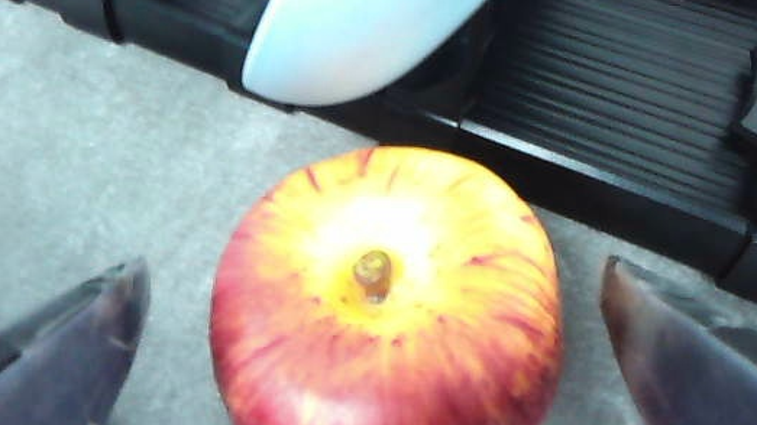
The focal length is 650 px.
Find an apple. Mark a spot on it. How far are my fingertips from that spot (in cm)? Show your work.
Where the fingertips would meet: at (378, 274), depth: about 13.4 cm
Apple: at (385, 308), depth: about 10.5 cm
Ahead = object depth - fingertip depth = 10.5 - 13.4 = -2.9 cm
Right of the fingertips: about 0.1 cm
Down from the fingertips: about 0.0 cm
Distance = sqrt(ahead^2 + right^2 + down^2) = sqrt((-2.9)^2 + 0.1^2 + 0.0^2) = 2.9 cm
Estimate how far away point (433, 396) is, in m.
0.098
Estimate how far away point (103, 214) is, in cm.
19.1
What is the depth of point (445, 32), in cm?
12.3
